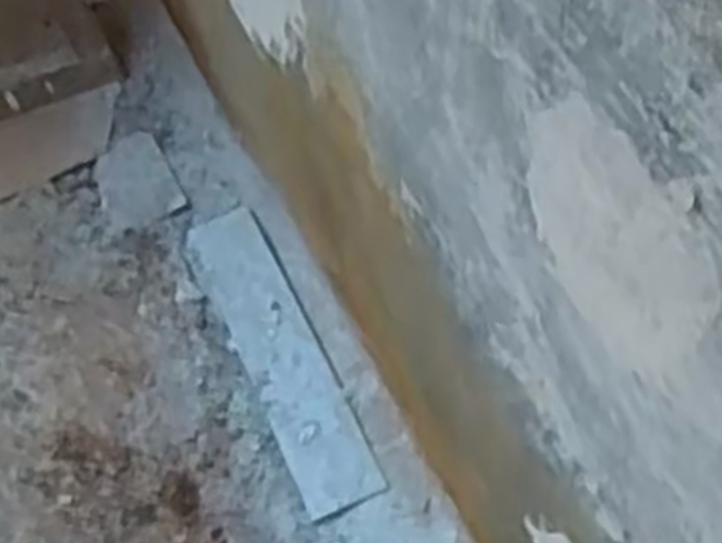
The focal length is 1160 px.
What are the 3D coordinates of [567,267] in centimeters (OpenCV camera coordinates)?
(14.9, -0.3, 82.9)

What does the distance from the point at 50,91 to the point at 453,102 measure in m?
1.114

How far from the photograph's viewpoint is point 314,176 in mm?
1468

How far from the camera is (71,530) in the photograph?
1.552 meters

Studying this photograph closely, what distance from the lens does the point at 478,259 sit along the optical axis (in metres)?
1.006

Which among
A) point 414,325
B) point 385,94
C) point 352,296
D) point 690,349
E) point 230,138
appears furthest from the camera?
point 230,138

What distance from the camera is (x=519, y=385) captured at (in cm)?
103.0

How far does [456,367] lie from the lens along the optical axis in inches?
48.41

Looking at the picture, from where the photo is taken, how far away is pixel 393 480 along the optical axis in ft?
5.113

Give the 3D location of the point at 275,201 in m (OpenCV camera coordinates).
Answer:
(-0.130, -0.107, 1.784)

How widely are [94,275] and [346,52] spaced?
0.737 metres

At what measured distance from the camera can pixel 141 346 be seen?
1671mm

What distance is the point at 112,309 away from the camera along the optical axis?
169.9cm

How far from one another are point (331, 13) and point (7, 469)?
33.26 inches

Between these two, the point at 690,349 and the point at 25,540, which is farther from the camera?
the point at 25,540

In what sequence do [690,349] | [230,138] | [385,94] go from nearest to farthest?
[690,349], [385,94], [230,138]

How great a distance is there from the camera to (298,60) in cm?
129.3

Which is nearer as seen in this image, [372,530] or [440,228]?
[440,228]

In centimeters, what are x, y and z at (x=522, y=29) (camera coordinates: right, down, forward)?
(10.4, -15.5, 74.7)

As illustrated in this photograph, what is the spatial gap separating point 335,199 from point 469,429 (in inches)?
13.07

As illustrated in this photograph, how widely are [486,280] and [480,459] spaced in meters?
0.336

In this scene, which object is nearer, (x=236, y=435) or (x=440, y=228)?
(x=440, y=228)

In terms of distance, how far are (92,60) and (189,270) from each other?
386 millimetres
